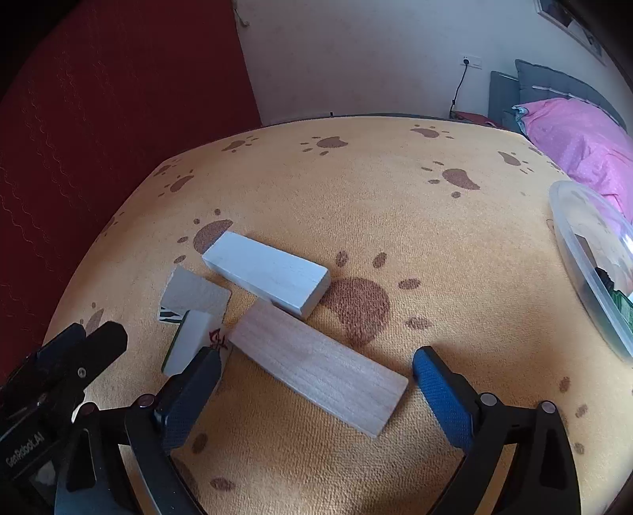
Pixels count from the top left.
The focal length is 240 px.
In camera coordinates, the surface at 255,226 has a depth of 193 millimetres.
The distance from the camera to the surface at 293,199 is 208 millimetres.
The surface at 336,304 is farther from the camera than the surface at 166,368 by 40 millimetres.
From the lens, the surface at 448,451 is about 80 millimetres away.
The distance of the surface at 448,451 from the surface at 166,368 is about 141 millimetres.
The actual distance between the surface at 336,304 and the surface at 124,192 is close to 460 millimetres.
